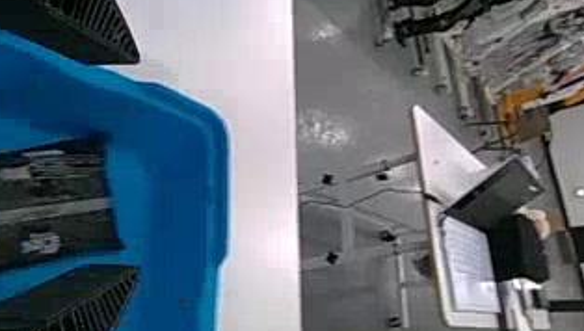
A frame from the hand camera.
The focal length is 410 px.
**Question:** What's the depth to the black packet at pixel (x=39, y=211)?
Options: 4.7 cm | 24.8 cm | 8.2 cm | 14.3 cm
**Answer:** 24.8 cm

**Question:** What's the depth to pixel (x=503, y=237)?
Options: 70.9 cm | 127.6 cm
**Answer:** 127.6 cm

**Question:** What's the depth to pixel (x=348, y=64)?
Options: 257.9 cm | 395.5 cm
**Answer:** 257.9 cm

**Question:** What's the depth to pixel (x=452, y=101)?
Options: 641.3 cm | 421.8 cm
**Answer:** 421.8 cm

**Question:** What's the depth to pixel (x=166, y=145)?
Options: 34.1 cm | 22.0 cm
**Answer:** 34.1 cm

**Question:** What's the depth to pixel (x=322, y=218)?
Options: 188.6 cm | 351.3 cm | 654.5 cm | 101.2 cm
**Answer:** 188.6 cm

